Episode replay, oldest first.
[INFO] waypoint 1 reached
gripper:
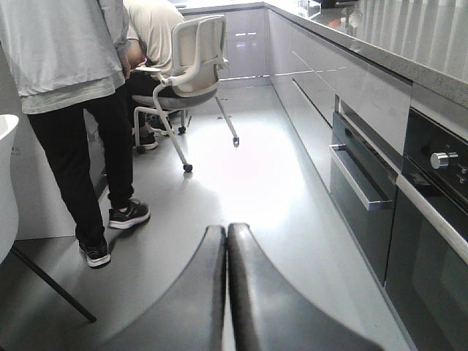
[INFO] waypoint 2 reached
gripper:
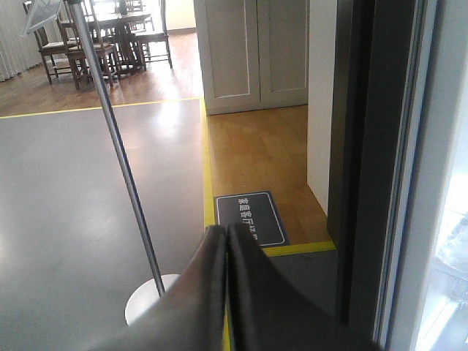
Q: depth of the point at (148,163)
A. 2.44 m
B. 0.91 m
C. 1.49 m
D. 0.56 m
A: A.
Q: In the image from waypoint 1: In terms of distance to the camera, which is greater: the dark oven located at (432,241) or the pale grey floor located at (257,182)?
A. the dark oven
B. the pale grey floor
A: B.
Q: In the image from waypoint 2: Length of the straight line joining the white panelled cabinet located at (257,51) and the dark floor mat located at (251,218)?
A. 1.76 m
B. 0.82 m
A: A.
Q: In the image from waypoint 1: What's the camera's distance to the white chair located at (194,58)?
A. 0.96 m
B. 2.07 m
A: B.
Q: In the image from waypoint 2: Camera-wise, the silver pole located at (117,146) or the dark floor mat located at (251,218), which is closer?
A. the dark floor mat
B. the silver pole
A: B.
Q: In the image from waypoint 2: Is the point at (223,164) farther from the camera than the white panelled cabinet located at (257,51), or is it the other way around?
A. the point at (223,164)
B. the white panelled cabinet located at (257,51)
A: B.
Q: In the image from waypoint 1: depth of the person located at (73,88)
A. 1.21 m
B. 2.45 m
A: A.
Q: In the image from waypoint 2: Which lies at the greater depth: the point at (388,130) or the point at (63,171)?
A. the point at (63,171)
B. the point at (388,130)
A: A.
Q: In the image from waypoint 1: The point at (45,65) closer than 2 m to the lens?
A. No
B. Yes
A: B.
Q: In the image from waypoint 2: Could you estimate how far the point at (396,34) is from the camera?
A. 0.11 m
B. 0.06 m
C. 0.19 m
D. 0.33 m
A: D.
